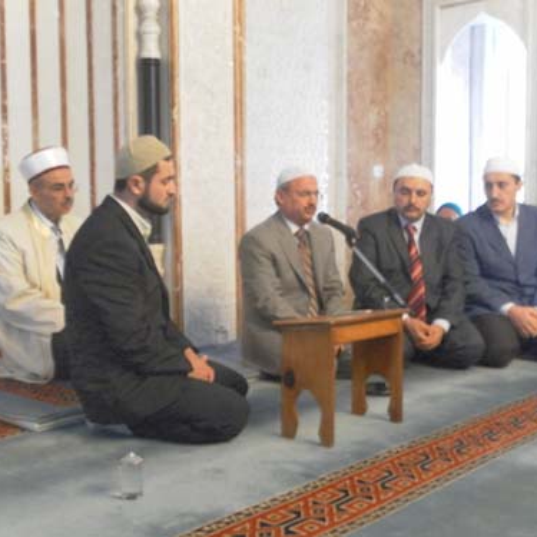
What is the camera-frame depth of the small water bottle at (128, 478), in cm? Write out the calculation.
Edge pixels: (130, 451), (130, 499)
Physical span parallel to the image plane ≈ 11.9 cm
Apparent span = 499 - 451 = 48 px
Focal length ≈ 810 px
Depth = focal length · physical span / apparent span = 810 · 11.9 / 48 = 200.8 cm
